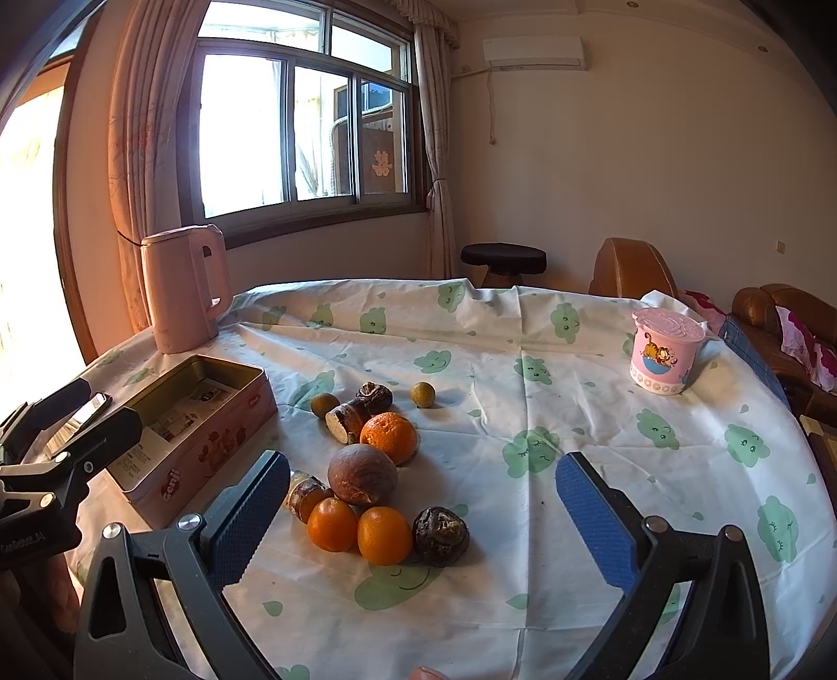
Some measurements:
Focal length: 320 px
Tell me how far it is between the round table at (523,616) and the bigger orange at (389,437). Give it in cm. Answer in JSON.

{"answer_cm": 16.3}

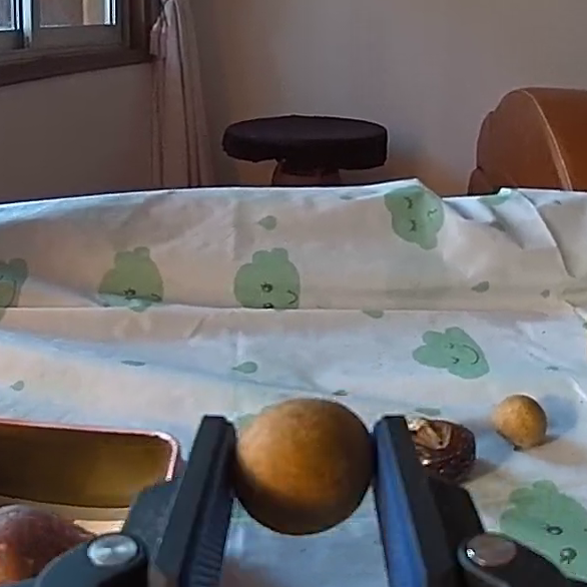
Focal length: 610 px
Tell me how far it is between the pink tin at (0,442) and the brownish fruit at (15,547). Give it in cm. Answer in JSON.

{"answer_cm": 6.7}

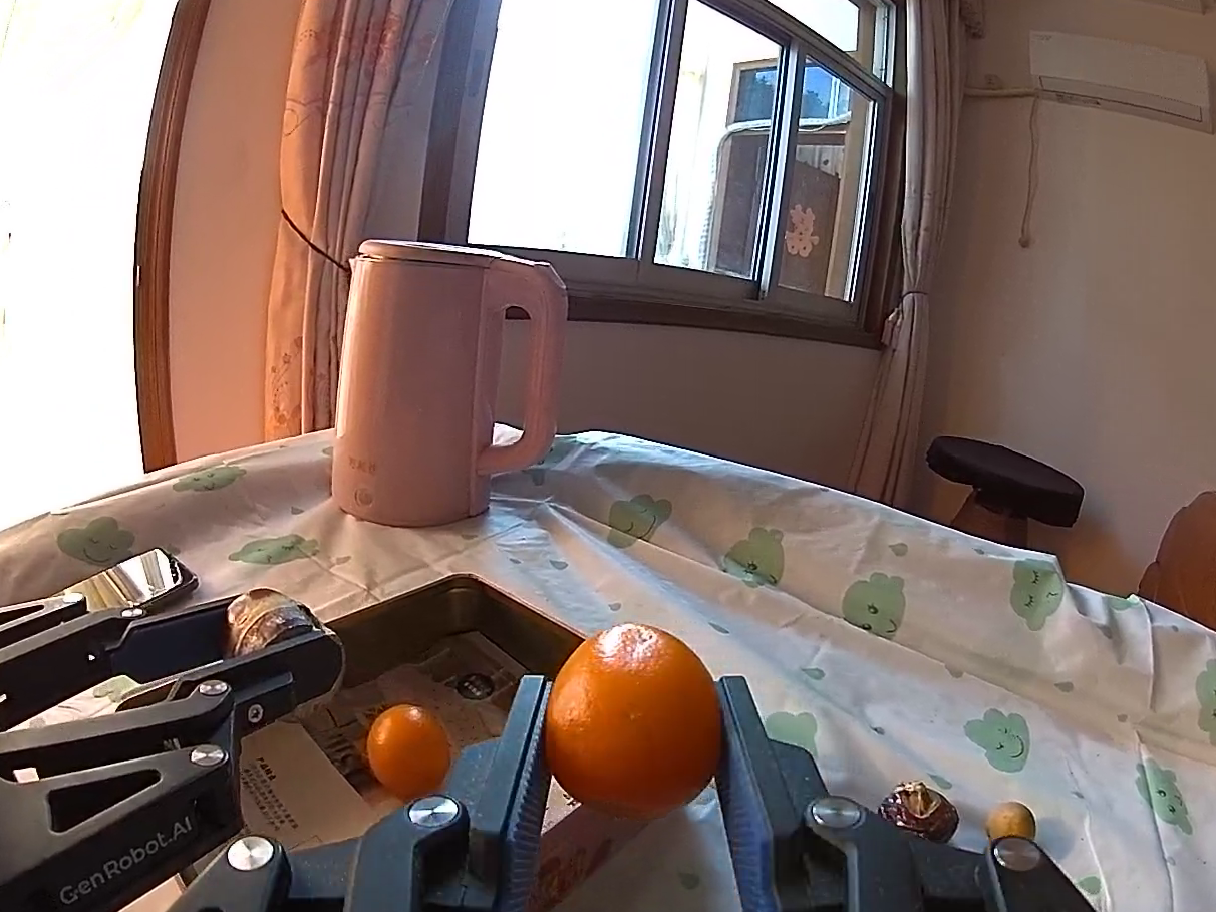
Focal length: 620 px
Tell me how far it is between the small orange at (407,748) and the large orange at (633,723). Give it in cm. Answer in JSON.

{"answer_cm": 15.6}

